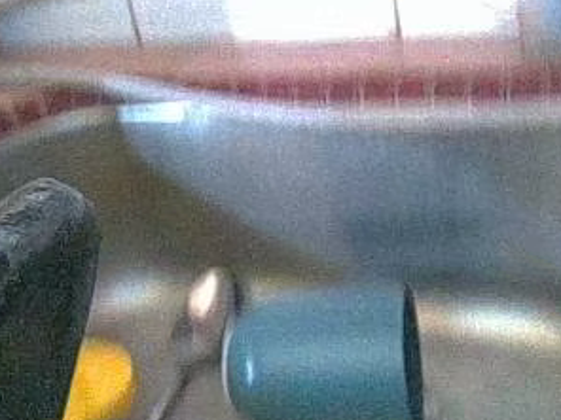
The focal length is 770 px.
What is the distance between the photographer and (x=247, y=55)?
475mm

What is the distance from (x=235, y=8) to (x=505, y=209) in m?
0.22

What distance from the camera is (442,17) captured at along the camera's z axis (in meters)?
0.45

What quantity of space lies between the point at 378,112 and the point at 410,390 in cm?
13.8

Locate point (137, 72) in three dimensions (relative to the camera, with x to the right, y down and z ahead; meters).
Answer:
(-0.091, -0.088, 0.485)

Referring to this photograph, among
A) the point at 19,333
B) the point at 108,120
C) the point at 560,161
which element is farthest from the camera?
the point at 108,120

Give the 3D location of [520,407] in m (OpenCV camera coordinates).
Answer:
(0.124, 0.102, 0.398)

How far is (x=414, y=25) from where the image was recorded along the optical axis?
1.496ft

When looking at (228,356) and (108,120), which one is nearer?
(228,356)

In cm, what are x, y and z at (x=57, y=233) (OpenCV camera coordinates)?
(-2.5, 0.3, 8.7)

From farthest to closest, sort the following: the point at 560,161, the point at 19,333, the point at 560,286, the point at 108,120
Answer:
the point at 108,120
the point at 560,286
the point at 560,161
the point at 19,333

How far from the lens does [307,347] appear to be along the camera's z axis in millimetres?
373

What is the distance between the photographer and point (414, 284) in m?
0.45

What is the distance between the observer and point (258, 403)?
0.38m

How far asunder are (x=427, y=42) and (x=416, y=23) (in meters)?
0.03

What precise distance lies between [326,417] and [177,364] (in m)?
0.14

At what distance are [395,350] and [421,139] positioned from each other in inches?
4.27

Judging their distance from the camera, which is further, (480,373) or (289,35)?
(289,35)

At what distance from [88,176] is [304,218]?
0.14m

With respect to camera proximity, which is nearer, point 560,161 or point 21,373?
point 21,373

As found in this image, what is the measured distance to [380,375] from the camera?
358 mm

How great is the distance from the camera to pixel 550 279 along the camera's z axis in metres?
0.41

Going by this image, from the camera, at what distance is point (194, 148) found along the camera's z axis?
45.8 cm
